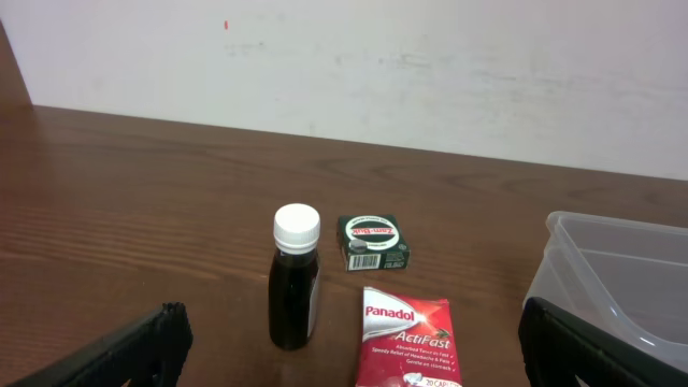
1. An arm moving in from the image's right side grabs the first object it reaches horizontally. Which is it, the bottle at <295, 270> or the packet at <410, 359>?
the packet
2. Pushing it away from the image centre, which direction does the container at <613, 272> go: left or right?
right
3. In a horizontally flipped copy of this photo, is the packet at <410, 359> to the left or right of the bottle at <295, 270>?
left
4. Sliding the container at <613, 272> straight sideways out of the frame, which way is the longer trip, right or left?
left
